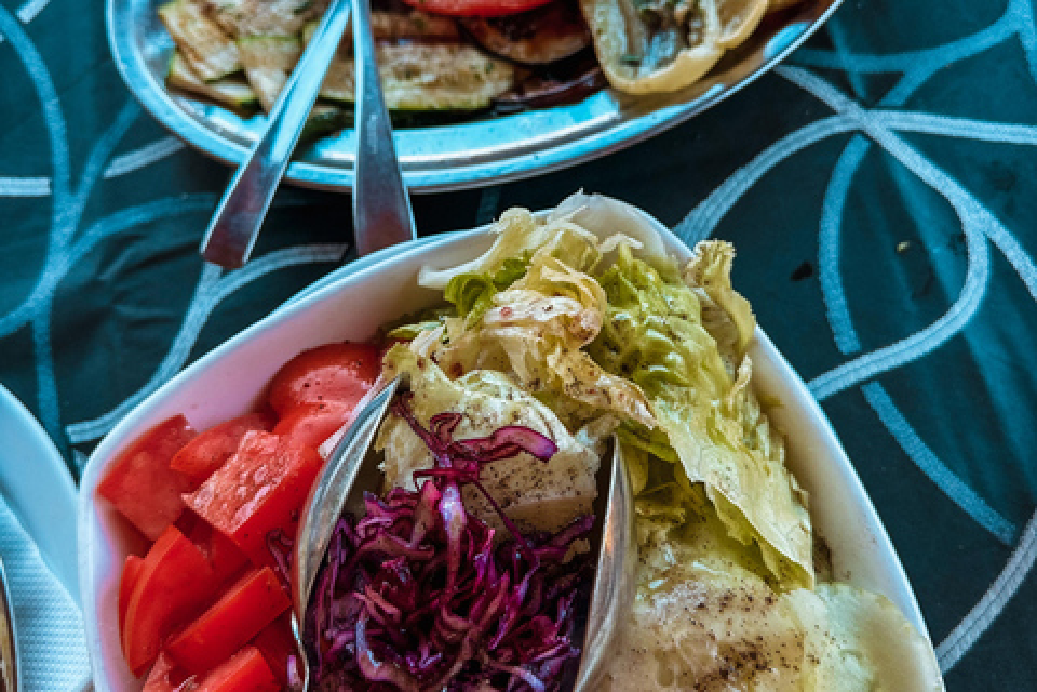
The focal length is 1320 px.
the depth at the grilled vegetable near [422, 65], in inches?
approximately 24.1 inches
What's the biggest dimension of the green lettuce leaf near [707, 398], in inches?
approximately 5.6 inches
Estimate, in the real 3D scene, the distance from the sliced tomato near [165, 595] to the grilled vegetable near [422, 65]. Measure in inches.
approximately 10.6 inches
How wide should I open the fingers to get around the green lettuce leaf near [707, 398], in inches?
approximately 2.0 inches
Please compare the green lettuce leaf near [707, 398] and the grilled zucchini slice near [210, 89] and say which is nearer to the camera.
the green lettuce leaf
To grasp the sliced tomato near [165, 595], what opening width is needed, in inches?
approximately 1.0 inches
open gripper how much for the grilled vegetable near [422, 65], in inches?
approximately 1.7 inches
